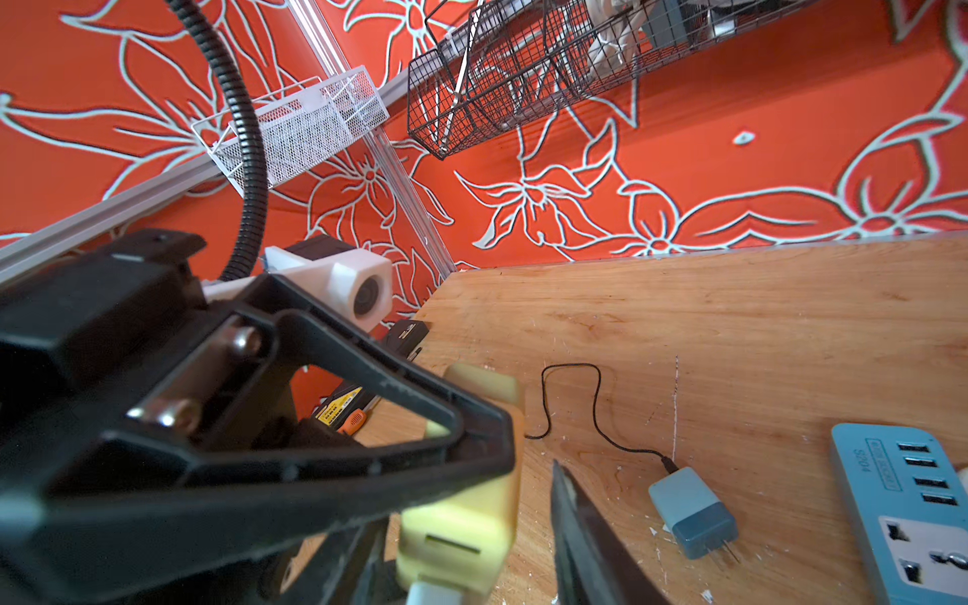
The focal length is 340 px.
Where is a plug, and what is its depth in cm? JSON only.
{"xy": [701, 522], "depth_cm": 24.7}
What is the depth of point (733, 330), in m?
0.39
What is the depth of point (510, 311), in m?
0.63
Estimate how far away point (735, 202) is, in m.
0.47
